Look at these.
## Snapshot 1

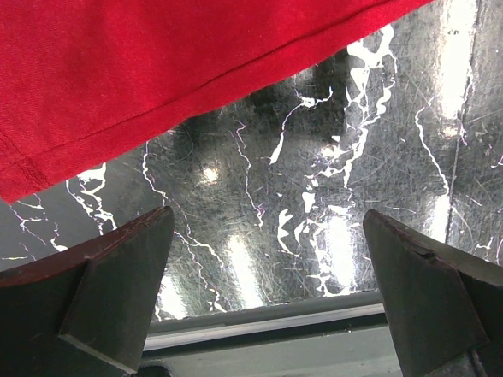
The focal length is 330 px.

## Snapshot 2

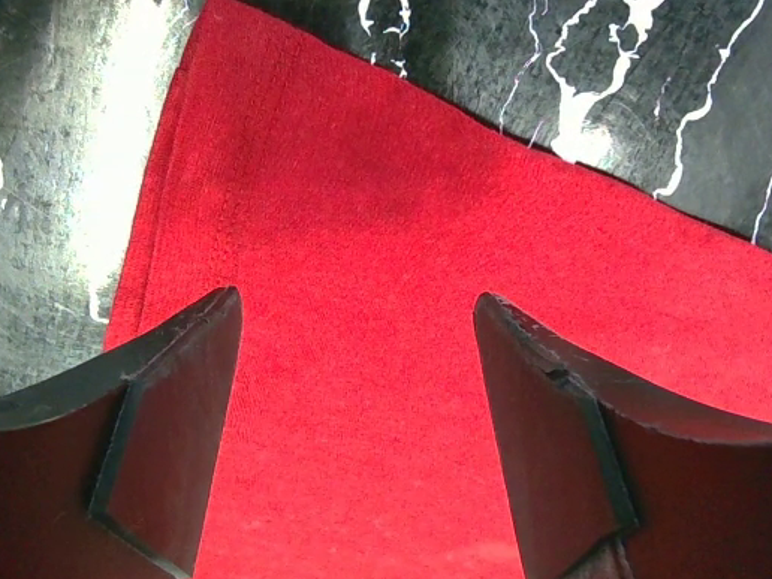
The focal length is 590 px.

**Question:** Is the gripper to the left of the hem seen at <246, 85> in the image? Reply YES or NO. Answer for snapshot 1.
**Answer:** NO

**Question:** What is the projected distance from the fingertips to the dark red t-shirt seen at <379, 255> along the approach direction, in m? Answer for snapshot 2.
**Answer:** roughly 0.027 m

